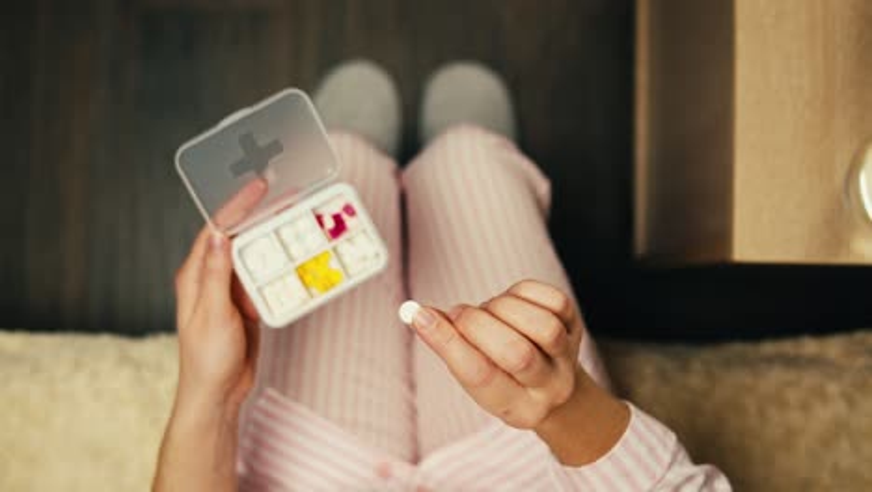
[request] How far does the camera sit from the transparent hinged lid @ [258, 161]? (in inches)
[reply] Around 23.5 in
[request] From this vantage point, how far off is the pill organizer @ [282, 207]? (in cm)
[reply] Around 61.1 cm
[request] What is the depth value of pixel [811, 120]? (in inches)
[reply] Around 22.7 in
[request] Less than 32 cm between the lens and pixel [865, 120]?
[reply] No
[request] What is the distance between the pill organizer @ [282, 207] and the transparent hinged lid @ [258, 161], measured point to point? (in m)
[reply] Around 0.033 m
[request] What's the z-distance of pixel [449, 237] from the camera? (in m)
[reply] Around 0.664 m
